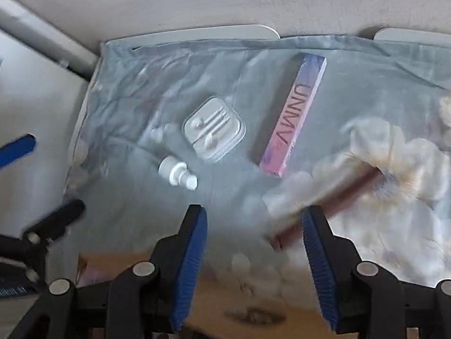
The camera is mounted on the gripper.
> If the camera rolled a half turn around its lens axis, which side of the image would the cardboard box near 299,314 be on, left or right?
left
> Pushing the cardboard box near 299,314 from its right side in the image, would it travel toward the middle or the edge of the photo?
the middle
